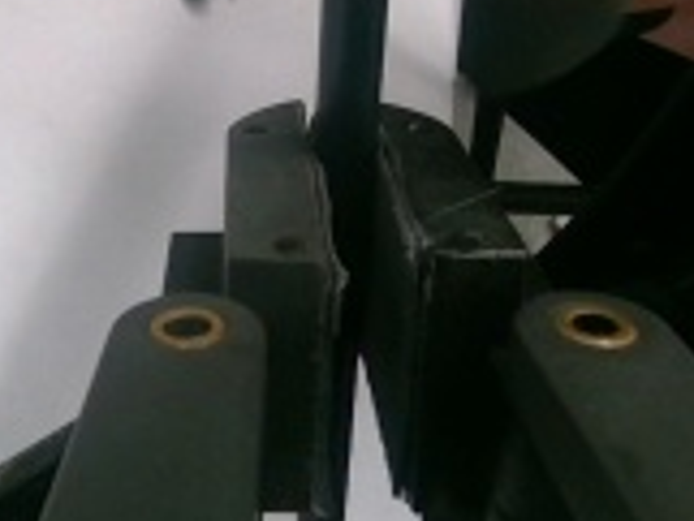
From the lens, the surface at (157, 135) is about 227mm away.
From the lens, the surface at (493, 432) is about 87mm away.
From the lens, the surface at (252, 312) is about 78mm away.
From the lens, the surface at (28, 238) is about 187mm away.
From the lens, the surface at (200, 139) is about 237mm away.
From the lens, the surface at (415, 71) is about 328mm away.
